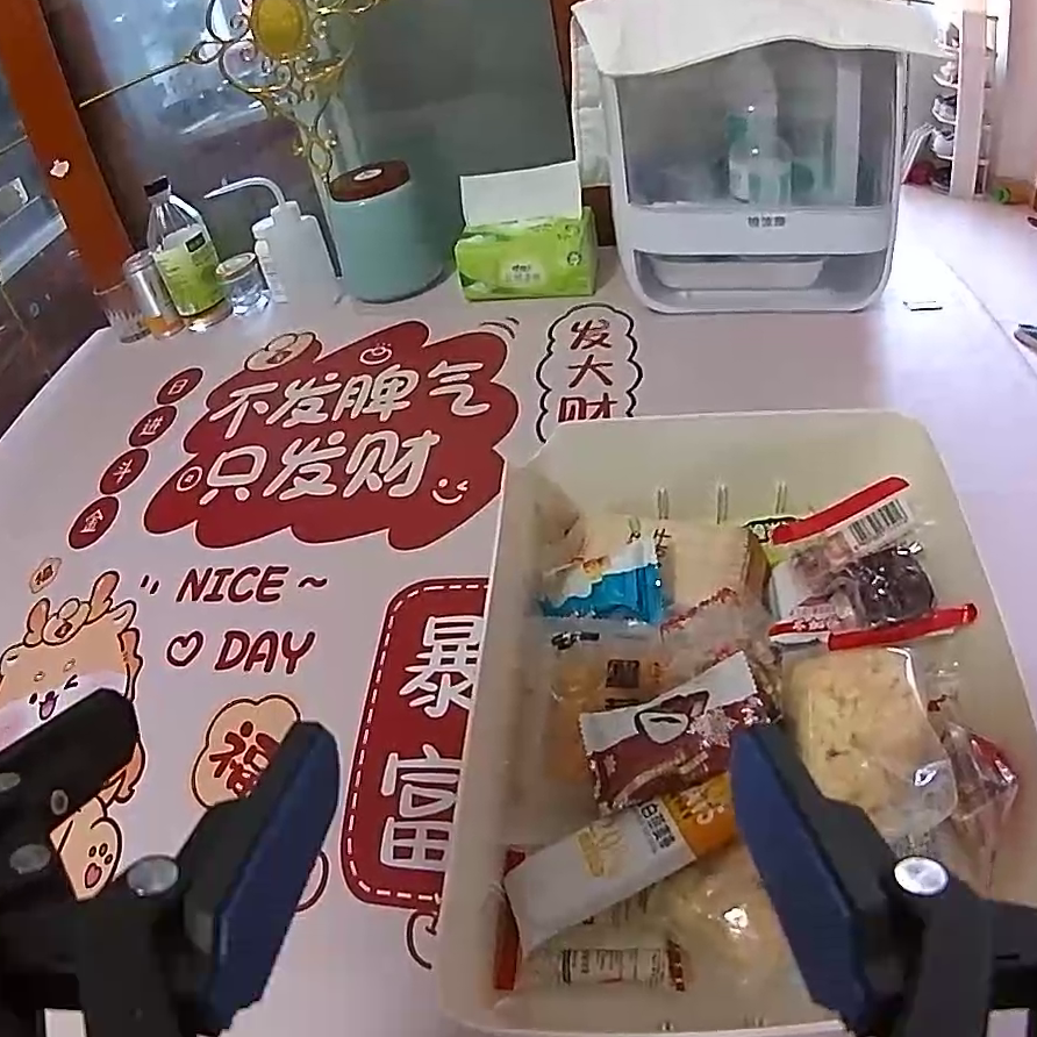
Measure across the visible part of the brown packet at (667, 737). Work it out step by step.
True span ≈ 8.2 cm
Opposite edges: (590, 768), (765, 698)
Apparent span = √((765 − 590)² + (768 − 698)²) = 188 px
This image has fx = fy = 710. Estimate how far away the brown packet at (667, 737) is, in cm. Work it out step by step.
Distance = focal length × true span / apparent span = 710 × 8.2 / 188 = 31.0 cm
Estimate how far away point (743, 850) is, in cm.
25.9
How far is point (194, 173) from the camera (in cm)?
72.2
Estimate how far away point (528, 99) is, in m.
0.659
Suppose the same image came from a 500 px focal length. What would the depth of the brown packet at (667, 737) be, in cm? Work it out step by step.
Distance = focal length × true span / apparent span = 500 × 8.2 / 188 = 21.8 cm
